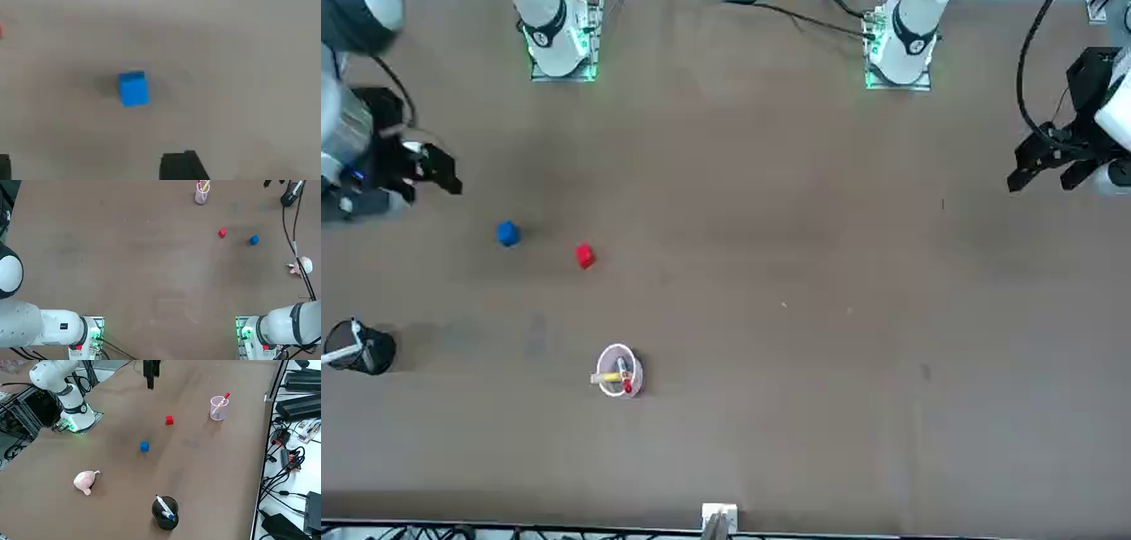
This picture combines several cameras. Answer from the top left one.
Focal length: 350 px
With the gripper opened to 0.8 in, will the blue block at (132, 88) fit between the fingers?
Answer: no
